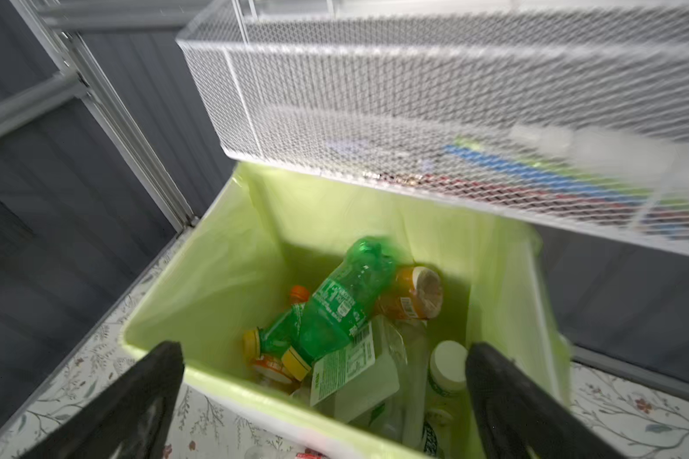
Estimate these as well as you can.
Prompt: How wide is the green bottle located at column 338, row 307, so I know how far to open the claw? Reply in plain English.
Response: 0.061 meters, roughly.

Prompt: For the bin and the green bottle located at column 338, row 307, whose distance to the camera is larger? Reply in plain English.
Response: My answer is the bin.

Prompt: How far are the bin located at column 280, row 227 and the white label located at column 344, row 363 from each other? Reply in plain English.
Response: It comes to 0.178 meters.

